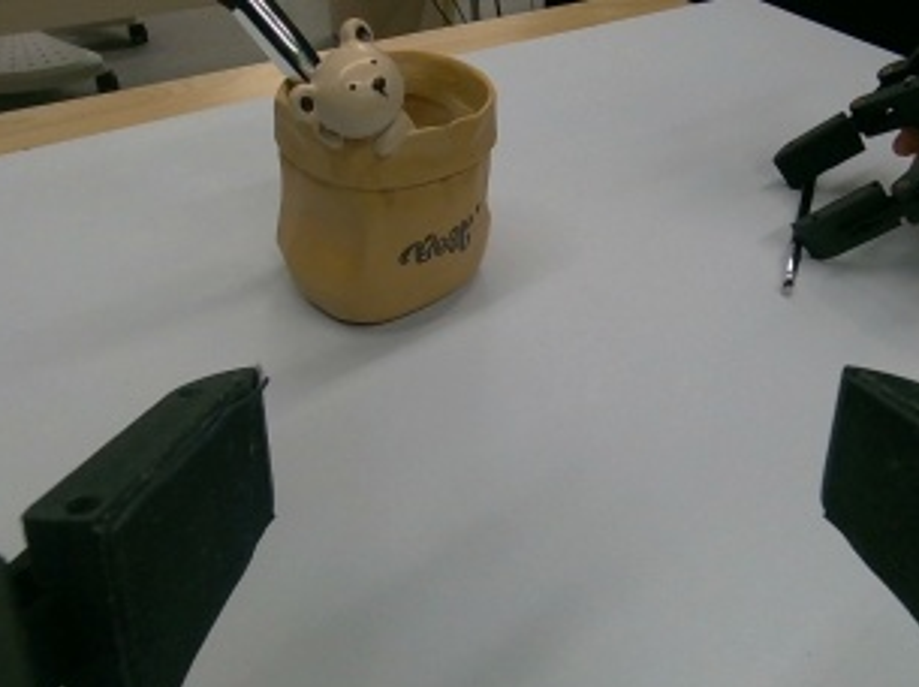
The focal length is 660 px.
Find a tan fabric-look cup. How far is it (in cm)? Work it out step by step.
Location: (384, 215)
Opposite edges: (284, 186), (486, 186)
Apparent size = 486 − 284 = 202 px
True size ≈ 7.3 cm
Distance = focal length × true size ÷ apparent size = 660 × 7.3 ÷ 202 = 23.9 cm
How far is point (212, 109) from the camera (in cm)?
37.3
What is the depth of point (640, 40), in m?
0.505
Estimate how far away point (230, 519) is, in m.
0.083
